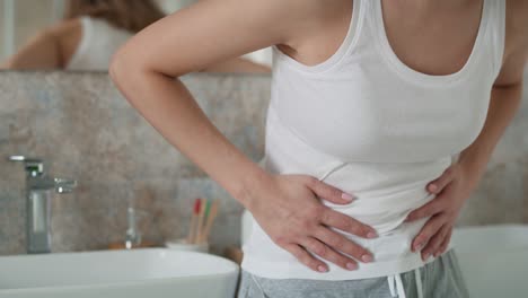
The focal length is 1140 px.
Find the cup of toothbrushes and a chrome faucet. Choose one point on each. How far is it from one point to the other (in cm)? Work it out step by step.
Cup of toothbrushes: at (187, 245), depth ≈ 229.4 cm
Chrome faucet: at (40, 202), depth ≈ 222.8 cm
Offset in the image plane ≈ 29.8 cm
Depth offset = 229.4 - 222.8 = 6.6 cm
Straight-line distance = sqrt(offset in the image plane^2 + depth offset^2) = sqrt(29.8^2 + 6.6^2) = 30.5 cm
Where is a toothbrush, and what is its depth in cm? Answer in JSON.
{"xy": [193, 220], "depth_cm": 235.4}
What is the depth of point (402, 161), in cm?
177.1
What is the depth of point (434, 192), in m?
1.86
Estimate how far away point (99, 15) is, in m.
2.38
